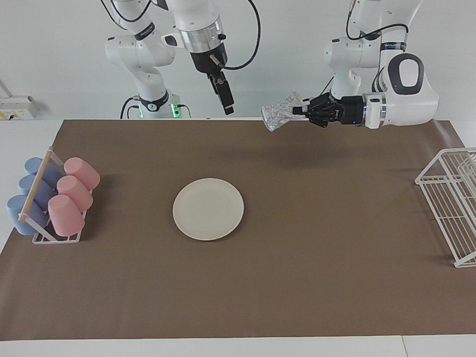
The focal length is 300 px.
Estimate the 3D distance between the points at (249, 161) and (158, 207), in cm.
35.8
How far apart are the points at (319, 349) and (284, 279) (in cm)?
19.2
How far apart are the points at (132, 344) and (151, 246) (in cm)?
26.5
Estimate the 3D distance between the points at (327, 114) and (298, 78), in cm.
114.0
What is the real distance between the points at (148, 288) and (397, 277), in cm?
71.0
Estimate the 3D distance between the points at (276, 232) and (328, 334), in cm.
31.3
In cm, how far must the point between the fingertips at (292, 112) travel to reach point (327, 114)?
9.6
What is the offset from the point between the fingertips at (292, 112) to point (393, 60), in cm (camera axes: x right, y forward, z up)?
24.4, -6.9, 11.5
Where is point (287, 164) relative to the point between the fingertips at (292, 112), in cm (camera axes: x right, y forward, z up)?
2.2, 28.5, -13.0
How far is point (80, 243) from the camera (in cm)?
92.4
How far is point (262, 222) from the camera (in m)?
0.98
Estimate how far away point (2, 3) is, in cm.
142.2
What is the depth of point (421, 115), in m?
0.75
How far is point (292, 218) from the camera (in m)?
0.99
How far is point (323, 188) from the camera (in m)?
1.06
